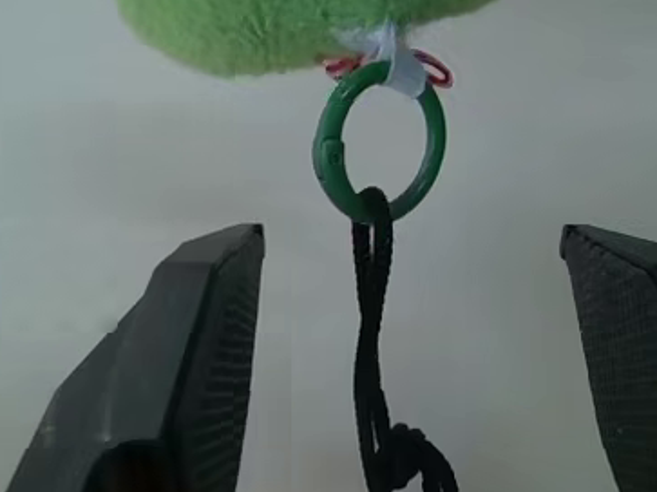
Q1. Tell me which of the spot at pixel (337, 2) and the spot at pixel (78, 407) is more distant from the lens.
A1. the spot at pixel (337, 2)

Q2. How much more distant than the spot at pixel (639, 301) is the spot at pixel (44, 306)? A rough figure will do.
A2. around 7 cm

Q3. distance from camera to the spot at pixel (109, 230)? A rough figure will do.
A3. around 16 cm

